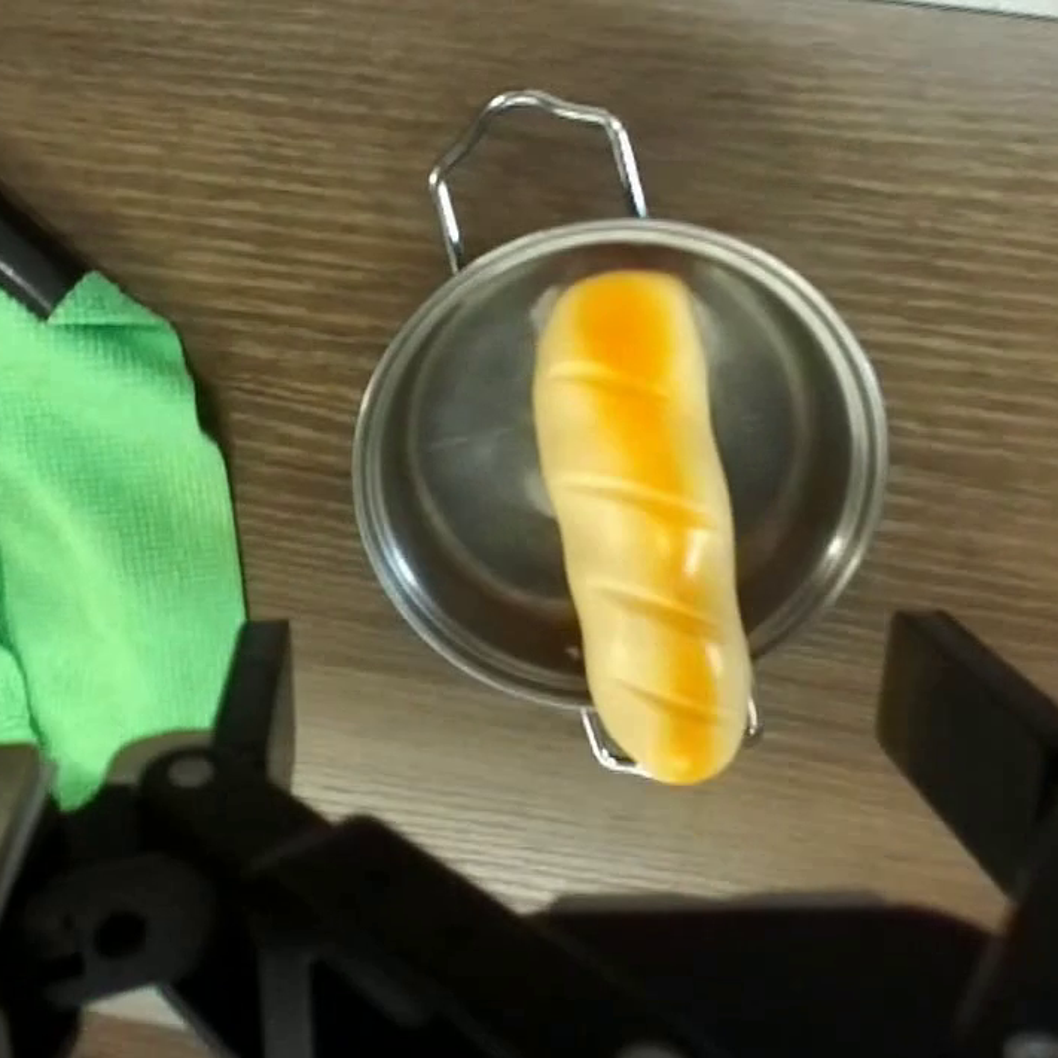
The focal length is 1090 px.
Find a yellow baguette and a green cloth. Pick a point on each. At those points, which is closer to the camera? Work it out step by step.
Yellow baguette: at (639, 491), depth ~ 20.0 cm
Green cloth: at (109, 491), depth ~ 25.0 cm
Comparison: 20.0 < 25.0
Closer to the camera: yellow baguette
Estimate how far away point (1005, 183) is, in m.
0.211
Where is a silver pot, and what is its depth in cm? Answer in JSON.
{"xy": [462, 462], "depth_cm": 24.3}
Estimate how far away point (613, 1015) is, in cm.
7.4
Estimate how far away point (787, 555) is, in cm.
23.1
